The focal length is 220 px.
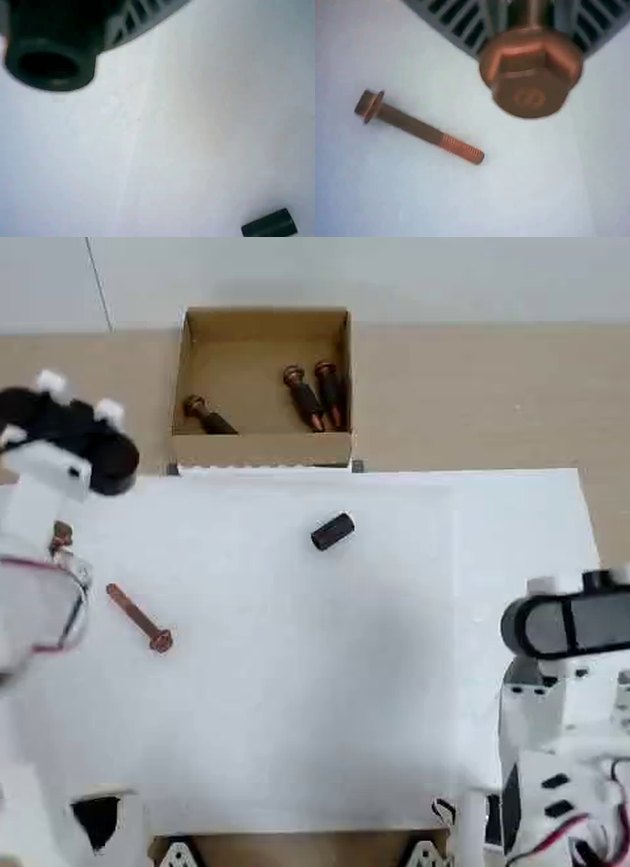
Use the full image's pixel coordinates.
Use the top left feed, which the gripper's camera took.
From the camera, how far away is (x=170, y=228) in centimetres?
26.7
